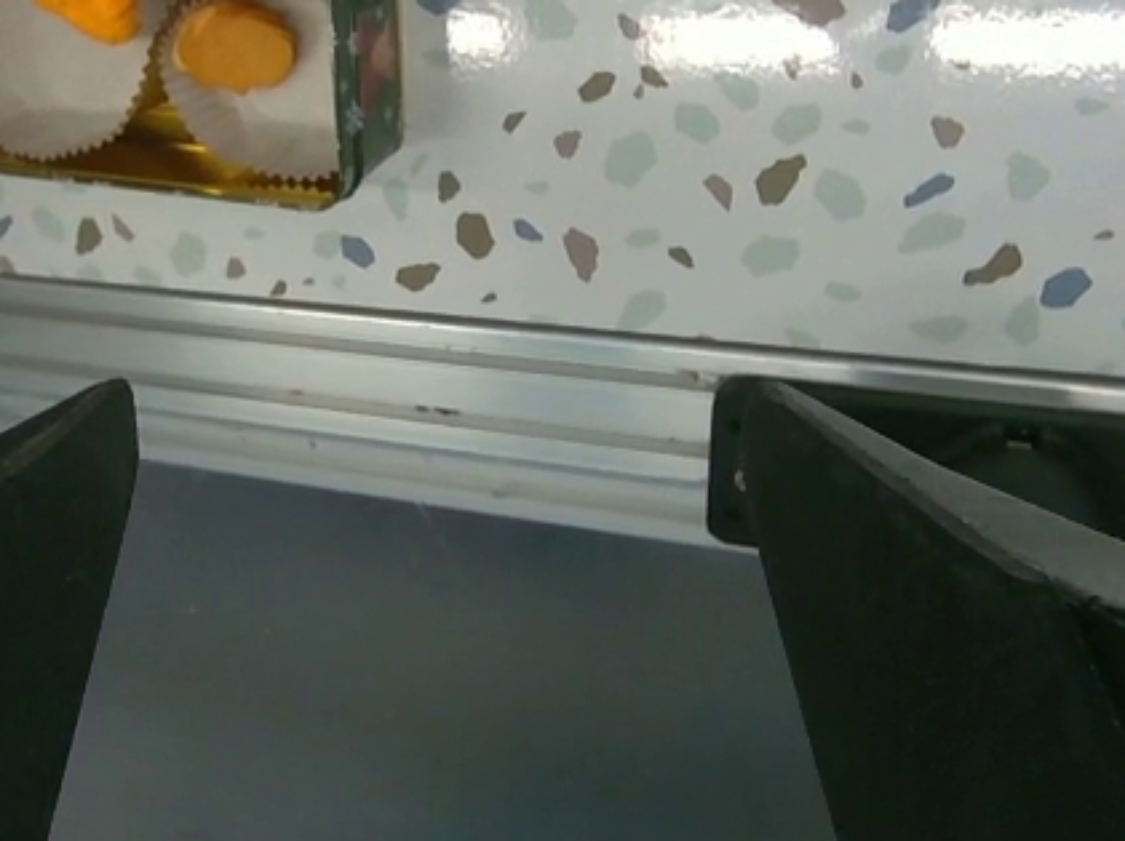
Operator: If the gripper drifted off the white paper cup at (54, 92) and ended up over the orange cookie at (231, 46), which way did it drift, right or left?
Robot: right
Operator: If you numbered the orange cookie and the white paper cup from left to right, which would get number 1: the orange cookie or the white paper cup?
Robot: the white paper cup
